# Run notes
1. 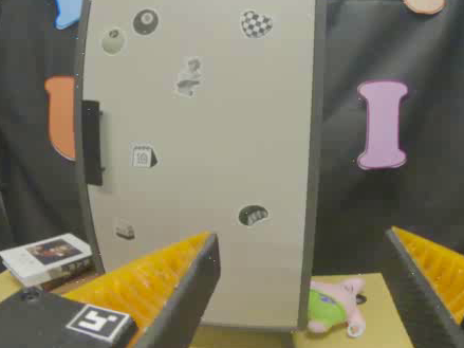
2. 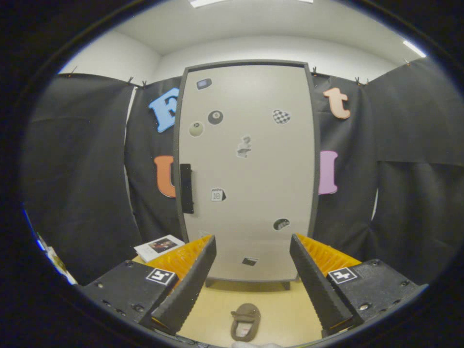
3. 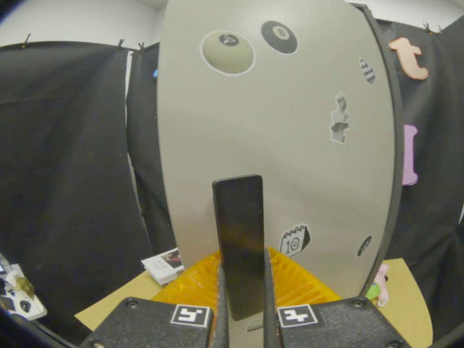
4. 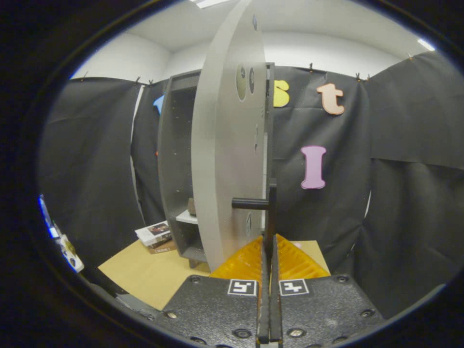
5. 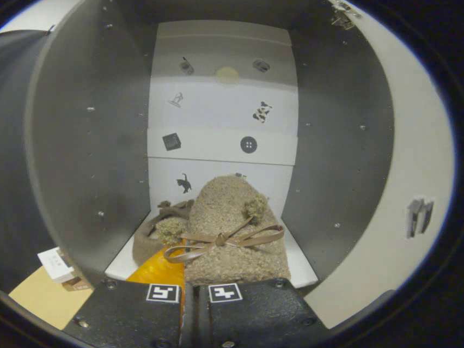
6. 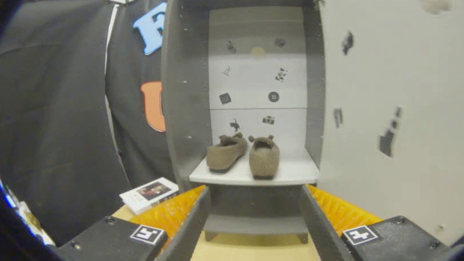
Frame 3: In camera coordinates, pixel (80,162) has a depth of 0.719m.
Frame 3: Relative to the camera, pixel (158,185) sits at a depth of 0.960m.
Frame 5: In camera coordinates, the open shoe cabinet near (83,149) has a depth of 0.161m.
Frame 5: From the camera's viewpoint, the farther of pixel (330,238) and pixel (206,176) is pixel (206,176).
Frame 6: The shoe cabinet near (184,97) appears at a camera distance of 0.480m.
